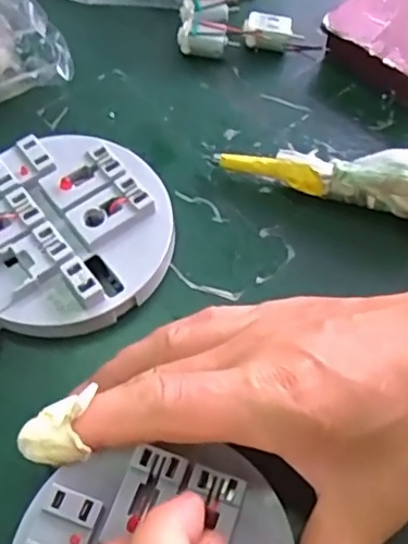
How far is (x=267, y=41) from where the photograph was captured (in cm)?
37.5

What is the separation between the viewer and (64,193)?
1.032ft

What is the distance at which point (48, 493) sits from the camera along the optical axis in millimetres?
252

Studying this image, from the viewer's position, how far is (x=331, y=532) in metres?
0.237

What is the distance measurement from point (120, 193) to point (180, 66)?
0.371ft

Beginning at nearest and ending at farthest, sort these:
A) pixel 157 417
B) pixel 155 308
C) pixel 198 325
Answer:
pixel 157 417 < pixel 198 325 < pixel 155 308

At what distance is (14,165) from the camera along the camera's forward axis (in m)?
0.320

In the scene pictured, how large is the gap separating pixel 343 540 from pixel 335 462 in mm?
29

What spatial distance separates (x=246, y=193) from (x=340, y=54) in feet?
0.354

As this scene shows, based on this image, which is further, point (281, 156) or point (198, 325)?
point (281, 156)

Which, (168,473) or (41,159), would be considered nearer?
(168,473)

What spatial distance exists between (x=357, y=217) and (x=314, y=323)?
0.337ft

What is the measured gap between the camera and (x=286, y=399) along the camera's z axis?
0.224 metres

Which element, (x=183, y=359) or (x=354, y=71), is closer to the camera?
(x=183, y=359)

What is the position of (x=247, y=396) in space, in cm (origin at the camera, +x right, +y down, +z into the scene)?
(1.5, 4.2, 22.3)

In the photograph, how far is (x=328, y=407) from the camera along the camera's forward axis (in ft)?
0.735

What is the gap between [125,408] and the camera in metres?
0.220

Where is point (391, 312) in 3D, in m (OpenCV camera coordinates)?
(0.071, 0.015, 0.245)

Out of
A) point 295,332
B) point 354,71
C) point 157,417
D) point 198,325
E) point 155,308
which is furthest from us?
point 354,71

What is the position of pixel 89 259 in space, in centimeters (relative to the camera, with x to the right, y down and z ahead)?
(-5.3, -0.6, 30.7)

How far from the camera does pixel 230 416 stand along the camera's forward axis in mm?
223

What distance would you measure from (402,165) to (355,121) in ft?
0.217

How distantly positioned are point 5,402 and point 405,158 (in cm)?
21.6
